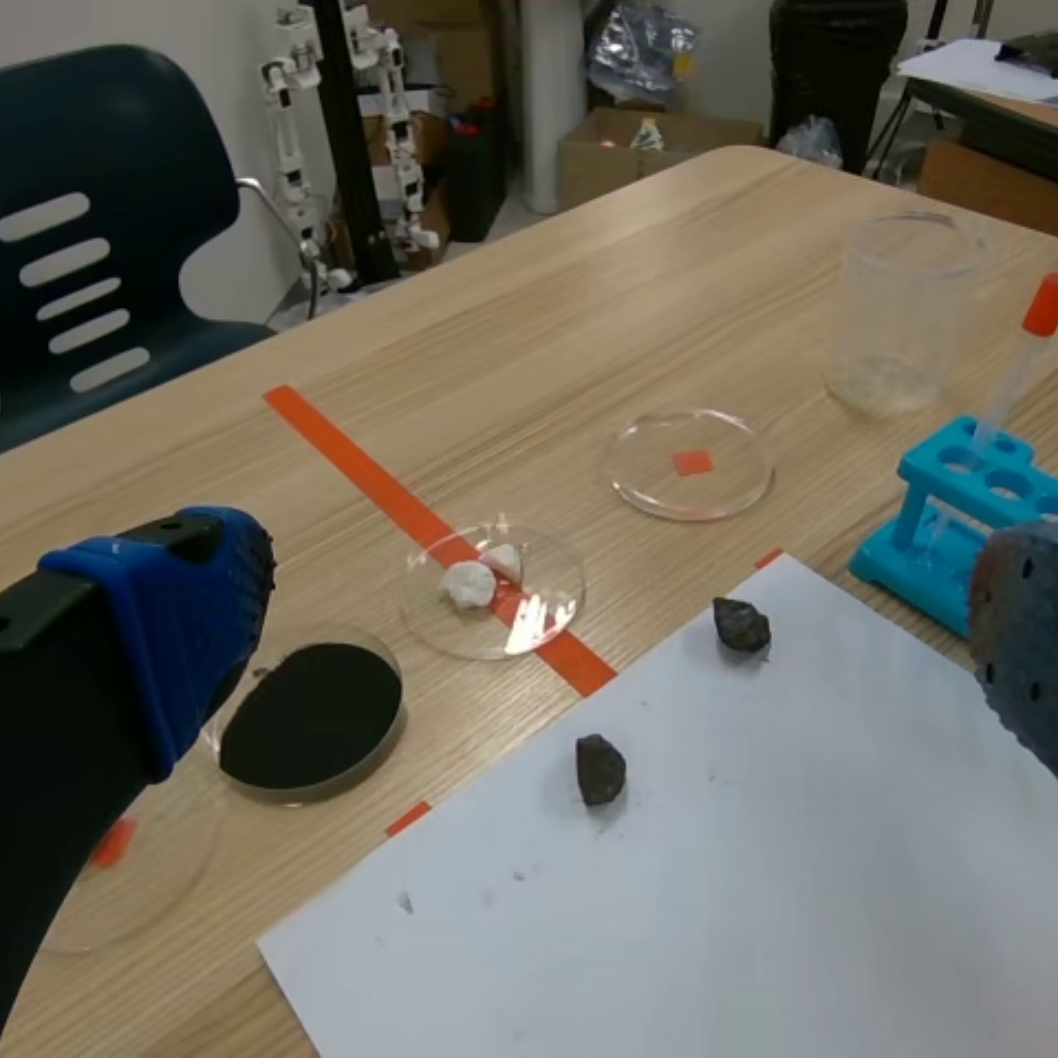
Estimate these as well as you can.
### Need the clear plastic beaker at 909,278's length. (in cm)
Approx. 12.2 cm.

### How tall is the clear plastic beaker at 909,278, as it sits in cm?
Approx. 9.5 cm.

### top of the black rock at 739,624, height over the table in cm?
Approx. 1.8 cm.

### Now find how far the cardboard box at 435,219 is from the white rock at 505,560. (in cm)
Approx. 210.4 cm.

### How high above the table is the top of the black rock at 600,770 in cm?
Approx. 2.0 cm.

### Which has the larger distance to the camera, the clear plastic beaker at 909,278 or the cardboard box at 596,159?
The cardboard box.

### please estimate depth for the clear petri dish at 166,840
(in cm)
Approx. 34.5 cm.

